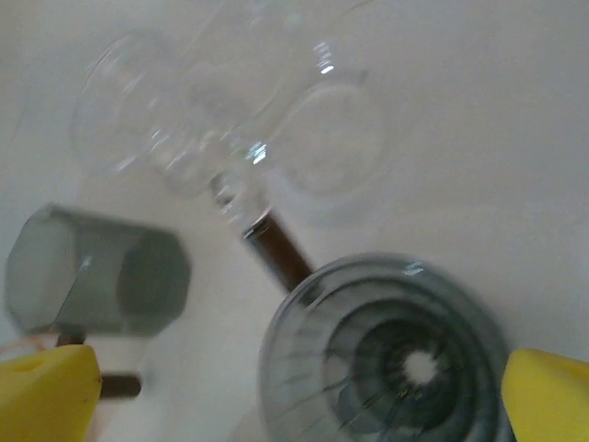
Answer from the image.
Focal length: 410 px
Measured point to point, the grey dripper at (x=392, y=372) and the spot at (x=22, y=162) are 19.4 inches apart.
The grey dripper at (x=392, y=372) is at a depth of 8.5 inches.
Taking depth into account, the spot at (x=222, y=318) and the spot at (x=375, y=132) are 6.7 inches apart.
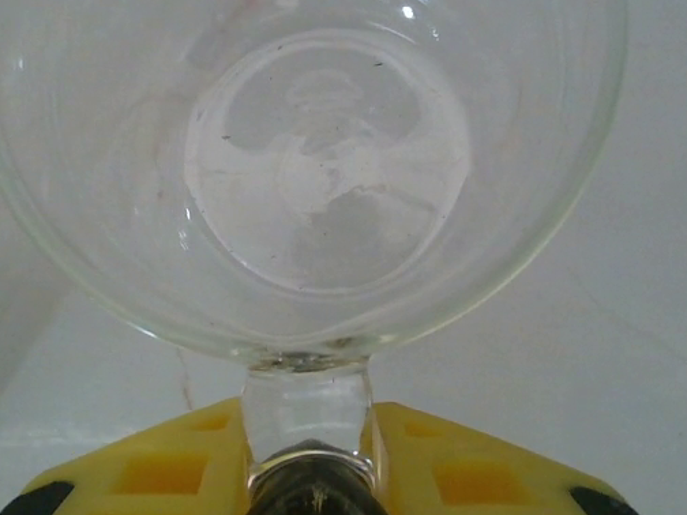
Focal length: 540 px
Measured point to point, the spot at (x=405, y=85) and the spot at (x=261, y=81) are 1.8 inches apart.
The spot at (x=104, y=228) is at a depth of 6.6 inches.
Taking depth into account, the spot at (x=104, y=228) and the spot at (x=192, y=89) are 2.1 inches apart.
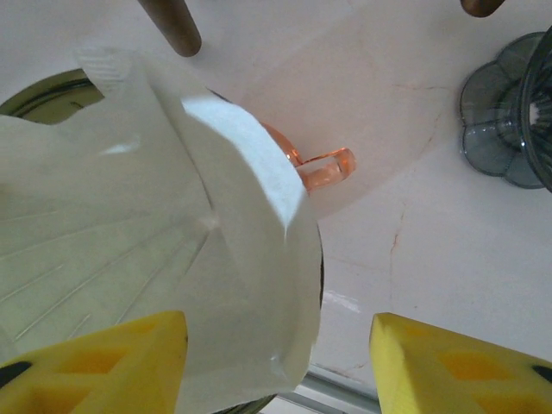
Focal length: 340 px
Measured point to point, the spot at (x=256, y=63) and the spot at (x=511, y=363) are 8.7 inches apart.
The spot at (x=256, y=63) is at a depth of 9.2 inches.
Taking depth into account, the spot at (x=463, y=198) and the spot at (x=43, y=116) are 9.8 inches apart.
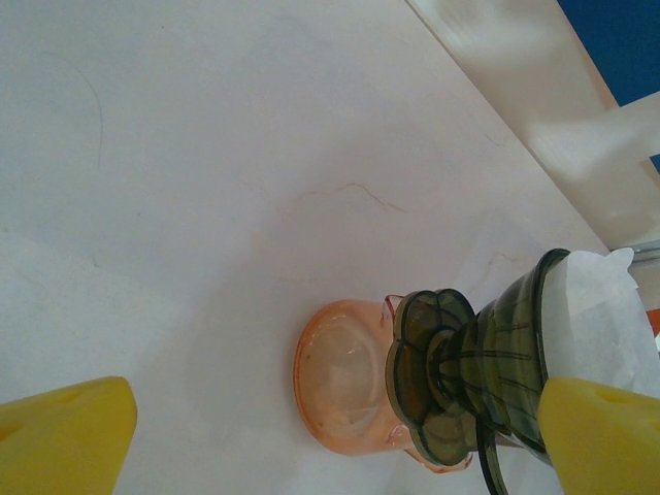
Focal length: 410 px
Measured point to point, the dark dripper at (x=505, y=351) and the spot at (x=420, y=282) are 8.8 inches apart.
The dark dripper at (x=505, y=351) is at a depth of 6.2 inches.
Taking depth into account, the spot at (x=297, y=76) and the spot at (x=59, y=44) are 6.7 inches apart.
